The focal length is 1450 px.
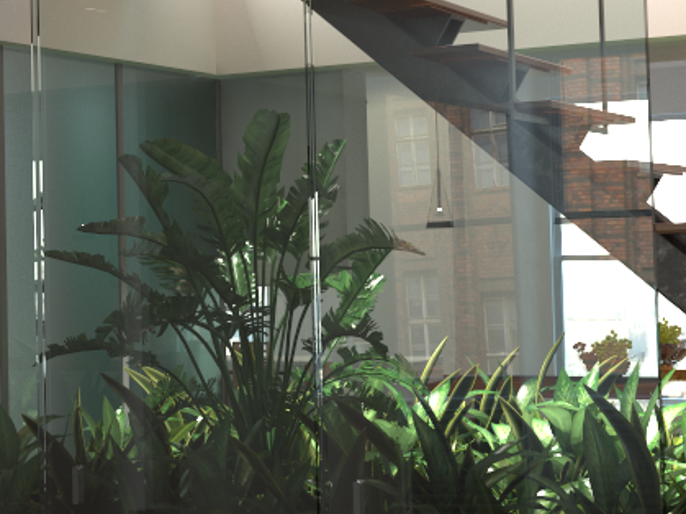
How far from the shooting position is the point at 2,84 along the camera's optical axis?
14.3 ft

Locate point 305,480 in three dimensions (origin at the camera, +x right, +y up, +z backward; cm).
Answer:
(-10, -58, -385)

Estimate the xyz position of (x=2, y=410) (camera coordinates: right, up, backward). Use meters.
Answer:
(-1.00, -0.45, -4.37)

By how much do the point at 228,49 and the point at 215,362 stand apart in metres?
0.85

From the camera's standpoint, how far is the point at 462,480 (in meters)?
3.64

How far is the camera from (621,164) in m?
3.42

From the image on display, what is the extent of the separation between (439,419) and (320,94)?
0.90m

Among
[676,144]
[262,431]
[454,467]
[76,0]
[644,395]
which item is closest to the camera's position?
[644,395]

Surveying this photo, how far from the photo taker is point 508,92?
3.55 meters

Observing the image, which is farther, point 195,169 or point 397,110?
point 195,169

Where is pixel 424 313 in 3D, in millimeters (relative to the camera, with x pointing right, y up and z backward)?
(208, -141, -3673)

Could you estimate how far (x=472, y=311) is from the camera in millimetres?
3612

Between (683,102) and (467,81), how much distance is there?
8.13ft

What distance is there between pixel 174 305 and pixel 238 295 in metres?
0.21

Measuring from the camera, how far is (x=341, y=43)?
3766mm

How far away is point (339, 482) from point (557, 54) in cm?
123

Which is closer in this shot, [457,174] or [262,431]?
[457,174]

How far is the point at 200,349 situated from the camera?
3.99m

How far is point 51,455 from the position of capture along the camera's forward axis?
4241mm

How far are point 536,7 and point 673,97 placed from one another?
250 centimetres

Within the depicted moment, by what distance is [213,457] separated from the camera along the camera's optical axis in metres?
3.98

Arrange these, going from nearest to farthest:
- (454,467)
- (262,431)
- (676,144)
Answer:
1. (454,467)
2. (262,431)
3. (676,144)
